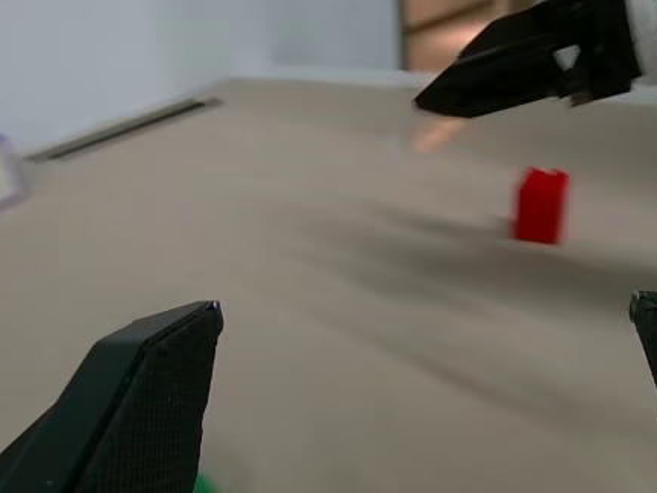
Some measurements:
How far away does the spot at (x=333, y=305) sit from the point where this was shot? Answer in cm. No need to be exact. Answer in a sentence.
The z-distance from the camera to the spot at (x=333, y=305) is 35 cm.
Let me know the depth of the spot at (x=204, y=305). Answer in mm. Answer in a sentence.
The z-distance from the camera to the spot at (x=204, y=305) is 98 mm.
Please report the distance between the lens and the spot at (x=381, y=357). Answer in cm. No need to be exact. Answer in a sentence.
The distance between the lens and the spot at (x=381, y=357) is 30 cm.
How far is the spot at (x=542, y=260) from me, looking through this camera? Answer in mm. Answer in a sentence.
The distance between the lens and the spot at (x=542, y=260) is 366 mm.
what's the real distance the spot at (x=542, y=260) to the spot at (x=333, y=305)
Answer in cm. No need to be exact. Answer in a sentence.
The vector from the spot at (x=542, y=260) to the spot at (x=333, y=305) has a length of 13 cm.
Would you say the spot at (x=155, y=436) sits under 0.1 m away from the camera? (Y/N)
Y.
